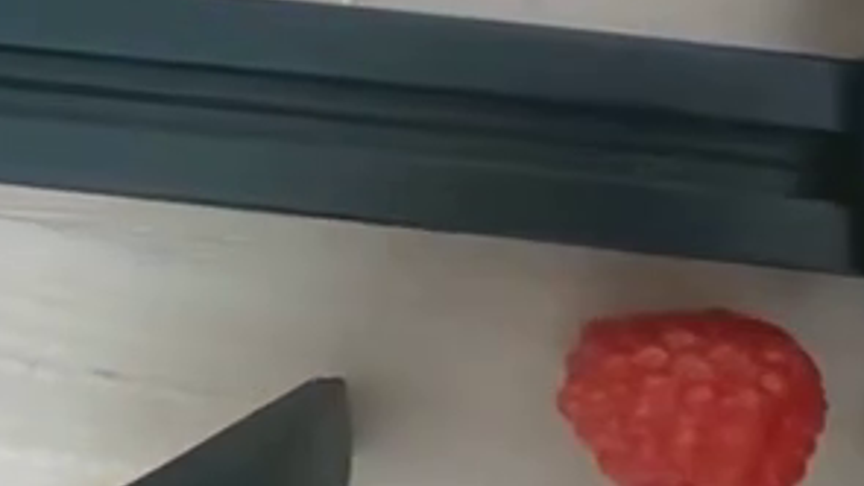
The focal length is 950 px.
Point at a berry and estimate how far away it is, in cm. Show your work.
Pixel: (695, 420)
Opposite edges: (571, 351), (807, 469)
Span in pixels = √((807 − 571)² + (469 − 351)²) = 264 px
Actual span ≈ 2.9 cm
Distance = focal length × actual span / span in pixels = 950 × 2.9 / 264 = 10.4 cm
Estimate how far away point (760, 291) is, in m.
0.114
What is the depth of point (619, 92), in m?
0.102
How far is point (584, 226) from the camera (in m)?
0.107
